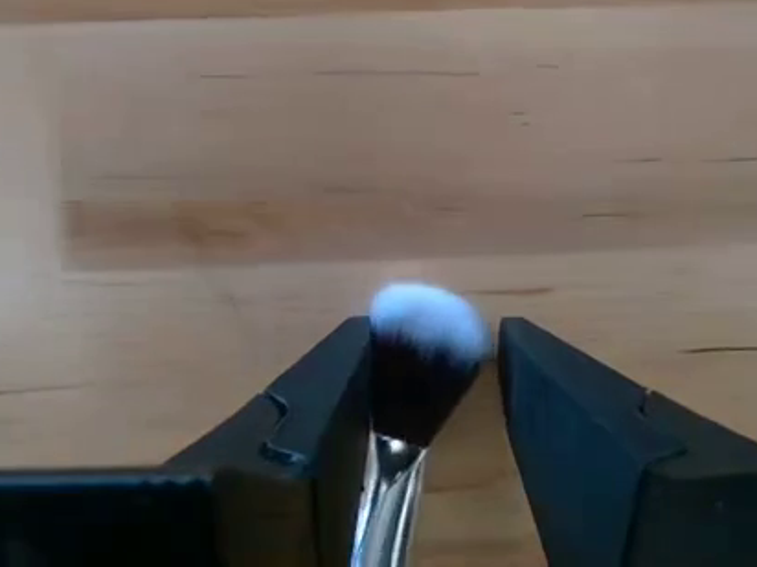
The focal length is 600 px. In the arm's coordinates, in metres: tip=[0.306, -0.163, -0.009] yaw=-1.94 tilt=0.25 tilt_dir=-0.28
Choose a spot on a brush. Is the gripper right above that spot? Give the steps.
Brush: pixel (432, 336)
Spot straight below the gripper: (447, 341)
Offset right in the image ~ -0.003 m
Offset up in the image ~ 0.003 m
Image right, in the arm's axes = (cos(yaw), sin(yaw)) = (cos(-1.94), sin(-1.94)) = (-0.361, -0.933)
Image up, in the arm's axes = (-sin(yaw), cos(yaw)) = (0.933, -0.361)
Move = offset right * image right + offset up * image up = -0.003 * (-0.361, -0.933) + 0.003 * (0.933, -0.361) = (0.004, 0.002) m
Goal = tip + move = (0.306, -0.163) + (0.004, 0.002) = (0.310, -0.161) m
Distance to move = sqrt(0.004**2 + 0.002**2) = 0.004 m
Lined up (within 0.02 m)? 0.004 < 0.02, so yes
